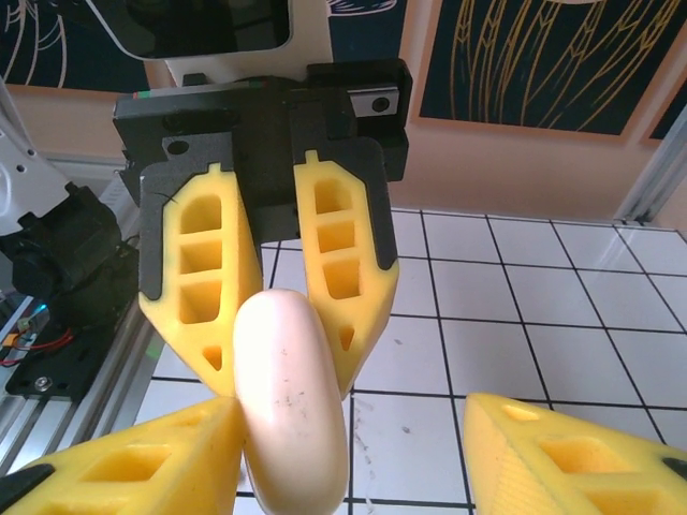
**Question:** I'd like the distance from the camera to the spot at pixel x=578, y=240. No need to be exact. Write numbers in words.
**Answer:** Twenty-four inches.

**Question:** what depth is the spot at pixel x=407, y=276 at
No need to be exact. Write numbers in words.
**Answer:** Twenty-one inches.

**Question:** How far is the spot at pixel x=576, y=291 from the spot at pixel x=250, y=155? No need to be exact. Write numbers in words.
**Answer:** Twenty-one inches.

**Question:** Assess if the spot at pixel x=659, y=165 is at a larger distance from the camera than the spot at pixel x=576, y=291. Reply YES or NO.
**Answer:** YES.

